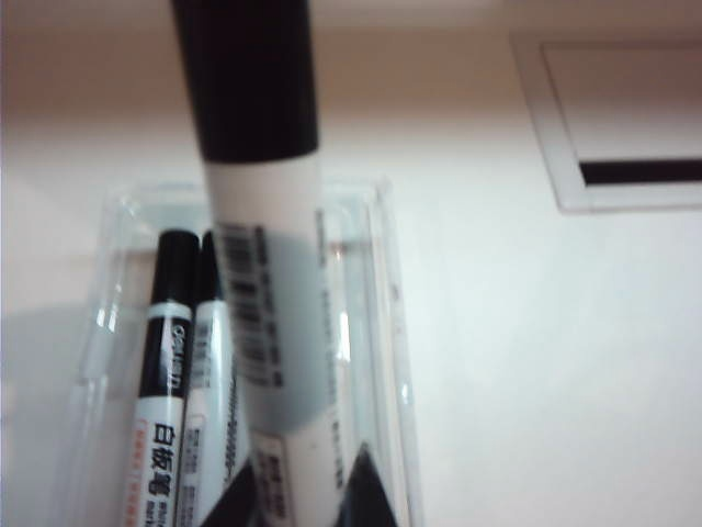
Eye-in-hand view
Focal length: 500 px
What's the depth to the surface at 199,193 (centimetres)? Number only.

21.7

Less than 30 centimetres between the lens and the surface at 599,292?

yep

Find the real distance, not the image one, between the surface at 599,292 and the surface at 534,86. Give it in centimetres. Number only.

11.5

